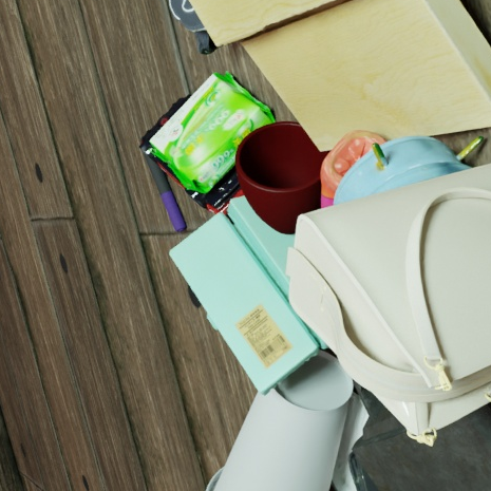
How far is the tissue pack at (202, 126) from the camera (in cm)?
96.6
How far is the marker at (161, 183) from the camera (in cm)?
121.8
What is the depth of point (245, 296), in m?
0.871
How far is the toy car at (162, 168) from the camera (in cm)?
102.1
